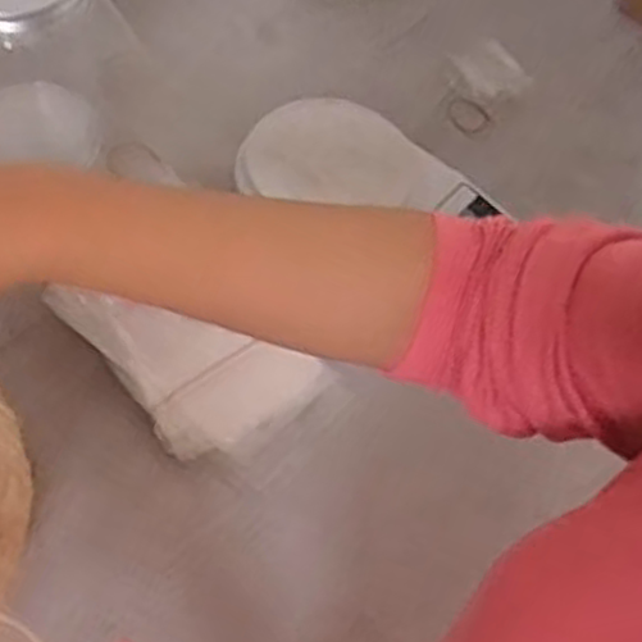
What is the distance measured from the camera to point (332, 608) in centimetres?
58.8

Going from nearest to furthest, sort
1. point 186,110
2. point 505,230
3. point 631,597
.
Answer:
point 631,597 → point 505,230 → point 186,110

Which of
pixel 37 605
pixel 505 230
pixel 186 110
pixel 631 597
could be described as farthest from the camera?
pixel 186 110

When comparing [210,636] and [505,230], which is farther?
[210,636]

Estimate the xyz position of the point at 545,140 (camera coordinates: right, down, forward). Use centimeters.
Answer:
(21.0, -17.0, 87.1)

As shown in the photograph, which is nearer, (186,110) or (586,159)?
(186,110)

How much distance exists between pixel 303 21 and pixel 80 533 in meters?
0.552

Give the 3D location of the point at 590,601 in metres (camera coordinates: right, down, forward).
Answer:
(0.084, 0.088, 0.288)

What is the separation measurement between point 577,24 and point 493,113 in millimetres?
154

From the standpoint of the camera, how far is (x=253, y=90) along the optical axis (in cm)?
84.8

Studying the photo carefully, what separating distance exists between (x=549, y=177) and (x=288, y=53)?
274 millimetres

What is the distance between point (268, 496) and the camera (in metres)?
0.613

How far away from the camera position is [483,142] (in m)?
0.860

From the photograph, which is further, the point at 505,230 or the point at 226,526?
the point at 226,526

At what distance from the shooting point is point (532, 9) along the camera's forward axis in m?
0.916

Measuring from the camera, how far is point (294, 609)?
584mm

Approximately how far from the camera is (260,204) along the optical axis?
1.182 ft

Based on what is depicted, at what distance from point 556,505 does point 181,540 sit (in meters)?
0.252

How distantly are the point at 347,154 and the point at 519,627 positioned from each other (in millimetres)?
495

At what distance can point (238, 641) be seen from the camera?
1.860ft

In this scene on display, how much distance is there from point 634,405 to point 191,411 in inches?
13.86

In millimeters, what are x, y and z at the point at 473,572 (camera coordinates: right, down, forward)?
(101, 166, 602)

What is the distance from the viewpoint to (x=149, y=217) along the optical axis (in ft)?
1.093
